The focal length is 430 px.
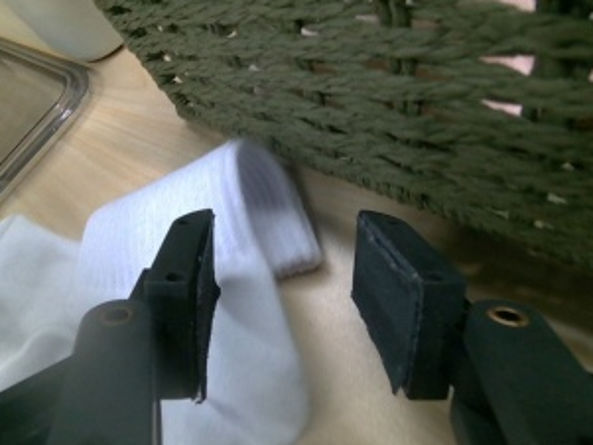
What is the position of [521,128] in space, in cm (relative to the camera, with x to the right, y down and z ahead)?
(4.1, -1.7, 8.4)

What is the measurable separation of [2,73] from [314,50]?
29.5 cm

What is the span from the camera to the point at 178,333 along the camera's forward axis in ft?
0.23

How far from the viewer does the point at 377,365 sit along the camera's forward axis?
0.372ft

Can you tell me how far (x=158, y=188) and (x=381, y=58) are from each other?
73 millimetres

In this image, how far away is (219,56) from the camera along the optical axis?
0.414 ft

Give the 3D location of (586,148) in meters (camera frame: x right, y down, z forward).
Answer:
(0.050, -0.013, 0.079)

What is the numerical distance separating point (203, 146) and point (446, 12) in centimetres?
12.2

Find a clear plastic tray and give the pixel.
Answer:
[42, 109]

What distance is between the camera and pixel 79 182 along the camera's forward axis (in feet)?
0.64

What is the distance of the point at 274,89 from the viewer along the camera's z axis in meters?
0.12

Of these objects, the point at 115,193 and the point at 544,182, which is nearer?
the point at 544,182

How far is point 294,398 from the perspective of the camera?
11.6 centimetres

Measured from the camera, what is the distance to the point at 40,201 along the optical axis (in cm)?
19.8

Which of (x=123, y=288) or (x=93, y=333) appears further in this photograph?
(x=123, y=288)

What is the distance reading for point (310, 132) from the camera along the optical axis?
13.1 cm

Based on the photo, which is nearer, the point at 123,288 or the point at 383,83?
the point at 383,83

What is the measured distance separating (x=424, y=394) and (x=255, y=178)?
0.220ft
